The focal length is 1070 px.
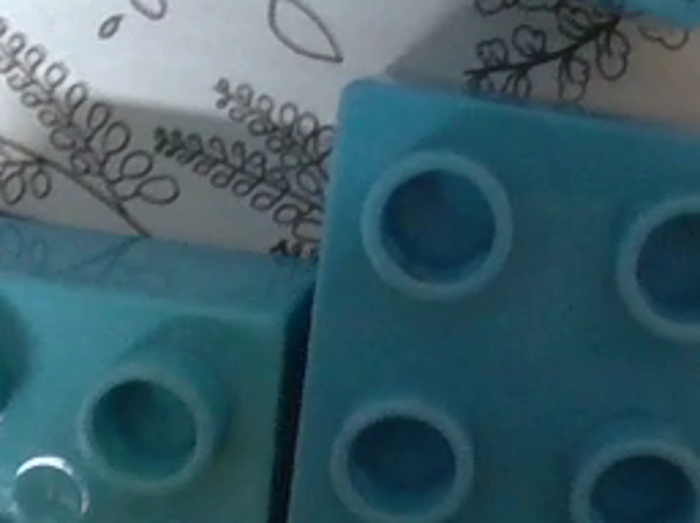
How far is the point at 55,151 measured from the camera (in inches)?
3.68

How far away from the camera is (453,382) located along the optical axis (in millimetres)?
72

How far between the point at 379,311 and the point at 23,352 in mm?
25

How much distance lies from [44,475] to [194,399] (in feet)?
0.044

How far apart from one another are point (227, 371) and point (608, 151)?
0.098 feet

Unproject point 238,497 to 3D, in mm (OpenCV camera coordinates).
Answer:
(-8, 17, 75)

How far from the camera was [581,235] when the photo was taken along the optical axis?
6.8 cm

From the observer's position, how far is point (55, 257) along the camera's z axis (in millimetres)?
84

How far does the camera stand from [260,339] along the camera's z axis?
0.074 metres

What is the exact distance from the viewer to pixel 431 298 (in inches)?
2.69

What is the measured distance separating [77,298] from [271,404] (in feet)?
0.049

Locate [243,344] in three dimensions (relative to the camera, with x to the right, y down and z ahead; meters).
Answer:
(-0.007, 0.006, 0.075)

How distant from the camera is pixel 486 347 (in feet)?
0.231

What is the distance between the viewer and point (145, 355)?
0.074 metres

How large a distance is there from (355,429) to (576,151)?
2.3 cm

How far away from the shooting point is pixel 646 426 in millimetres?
69

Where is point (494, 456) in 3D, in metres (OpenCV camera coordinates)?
(0.010, 0.013, 0.072)

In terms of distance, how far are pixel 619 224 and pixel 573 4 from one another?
2.5cm
